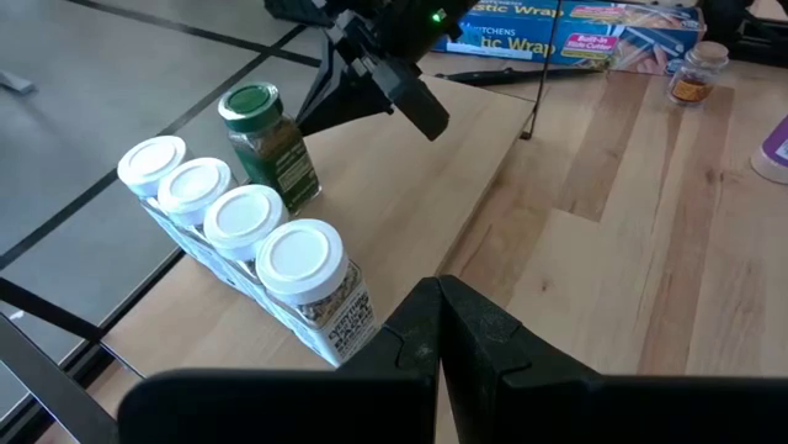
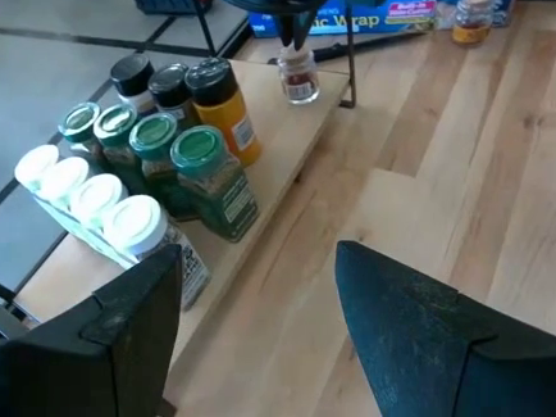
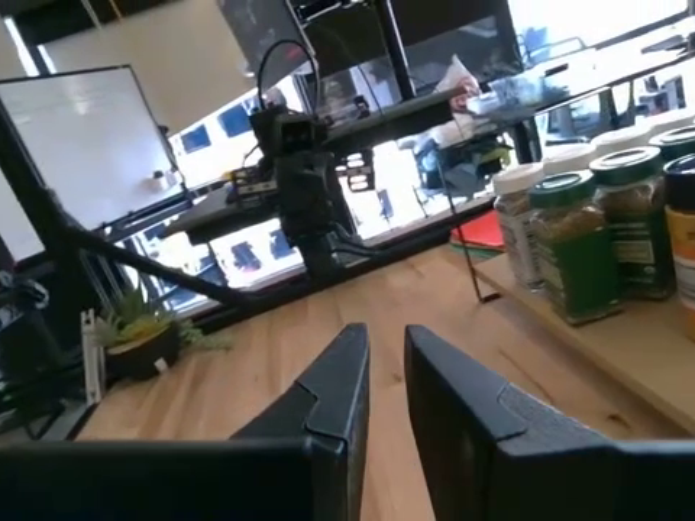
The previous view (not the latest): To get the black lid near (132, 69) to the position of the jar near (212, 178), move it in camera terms 8.1 centimeters to the right, 11.1 centimeters down and 8.9 centimeters back.
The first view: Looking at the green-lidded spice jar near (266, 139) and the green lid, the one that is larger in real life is the green-lidded spice jar.
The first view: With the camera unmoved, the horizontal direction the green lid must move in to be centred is right.
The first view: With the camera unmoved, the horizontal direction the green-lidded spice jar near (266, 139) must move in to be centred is right.
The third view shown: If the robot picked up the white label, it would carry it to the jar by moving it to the left in the frame.
